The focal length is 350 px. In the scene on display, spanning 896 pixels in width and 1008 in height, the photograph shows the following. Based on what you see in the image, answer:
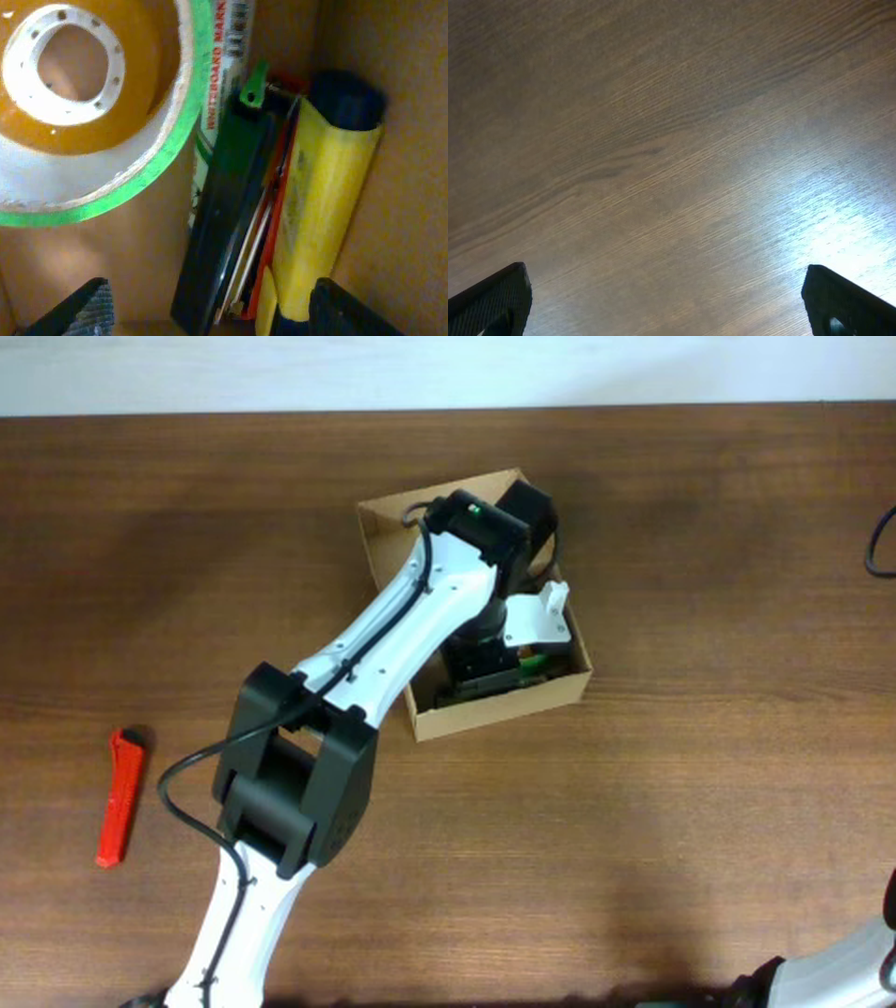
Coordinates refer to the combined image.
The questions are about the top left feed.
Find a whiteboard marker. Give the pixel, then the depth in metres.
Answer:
[233, 22], 0.104 metres

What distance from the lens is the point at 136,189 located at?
0.086 meters

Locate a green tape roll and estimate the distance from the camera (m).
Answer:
(32, 117), 0.108 m

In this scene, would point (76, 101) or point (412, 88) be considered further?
point (76, 101)

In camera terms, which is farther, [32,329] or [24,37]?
[24,37]

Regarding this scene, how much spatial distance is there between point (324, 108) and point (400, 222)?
0.032 m

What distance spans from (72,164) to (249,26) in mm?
69

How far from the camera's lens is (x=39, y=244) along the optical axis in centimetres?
14.9

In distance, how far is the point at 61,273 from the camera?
0.512 feet

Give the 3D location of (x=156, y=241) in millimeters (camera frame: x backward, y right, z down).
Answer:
(-153, -30, 33)

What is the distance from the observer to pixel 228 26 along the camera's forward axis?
4.08 inches

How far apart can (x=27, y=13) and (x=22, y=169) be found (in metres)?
0.045

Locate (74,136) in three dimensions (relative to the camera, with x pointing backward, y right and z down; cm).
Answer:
(-11.0, -4.8, -1.0)

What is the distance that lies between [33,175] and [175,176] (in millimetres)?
55

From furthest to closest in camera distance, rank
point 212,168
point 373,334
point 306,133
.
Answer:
point 212,168, point 306,133, point 373,334

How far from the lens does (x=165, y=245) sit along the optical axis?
15.4 centimetres

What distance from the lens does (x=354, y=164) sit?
0.087 metres

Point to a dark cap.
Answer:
(347, 101)

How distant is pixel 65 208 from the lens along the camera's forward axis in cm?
8.7

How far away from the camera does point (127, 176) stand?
0.278 feet
